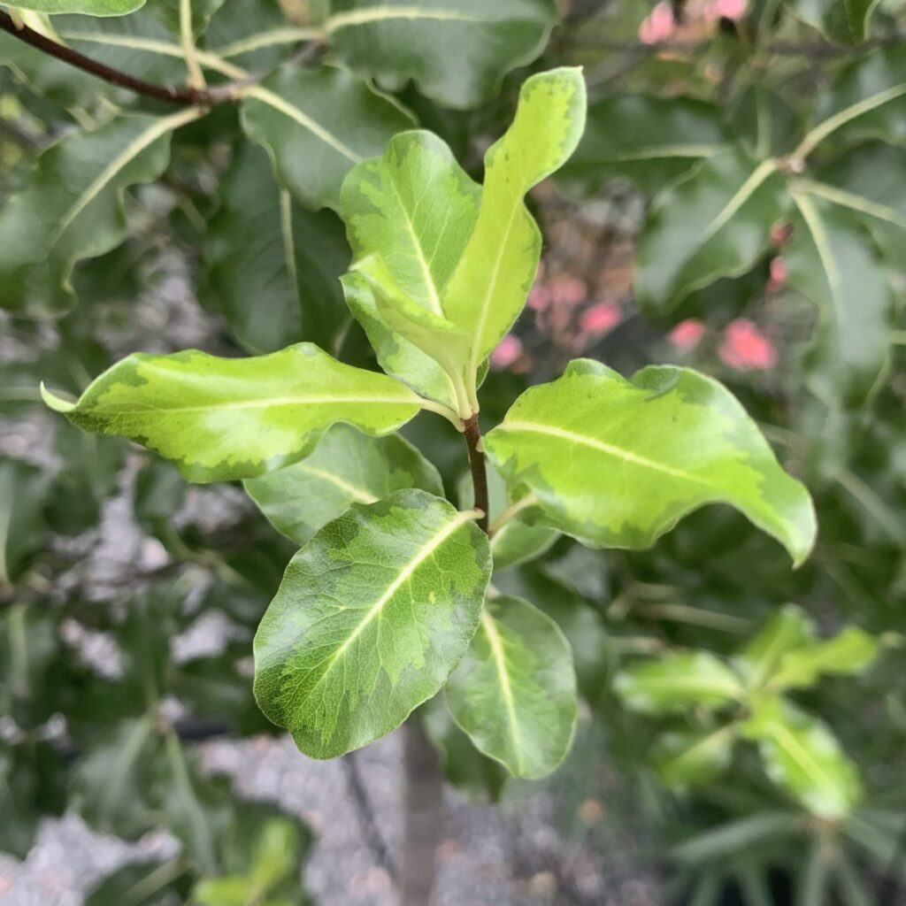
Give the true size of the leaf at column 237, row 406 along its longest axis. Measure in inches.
around 1.9 inches
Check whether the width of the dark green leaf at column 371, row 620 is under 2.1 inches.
Yes
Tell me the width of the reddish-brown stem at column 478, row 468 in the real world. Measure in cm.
My estimate is 0.2 centimeters.
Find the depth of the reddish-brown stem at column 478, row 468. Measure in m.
The reddish-brown stem at column 478, row 468 sits about 0.164 meters away.
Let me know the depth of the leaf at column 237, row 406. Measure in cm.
Roughly 15.1 centimeters from the viewpoint.
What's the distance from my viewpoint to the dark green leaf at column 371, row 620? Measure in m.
Close to 0.148 meters.
